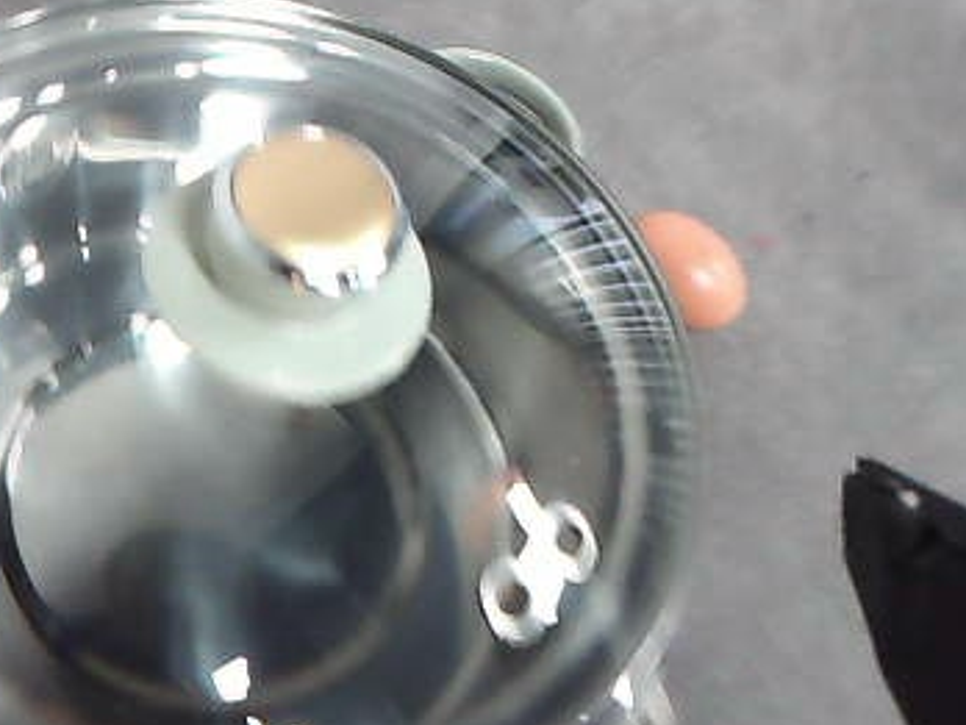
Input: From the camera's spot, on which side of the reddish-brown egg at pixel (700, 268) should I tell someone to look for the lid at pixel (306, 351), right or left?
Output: left
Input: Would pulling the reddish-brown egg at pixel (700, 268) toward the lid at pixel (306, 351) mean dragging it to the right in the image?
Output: no
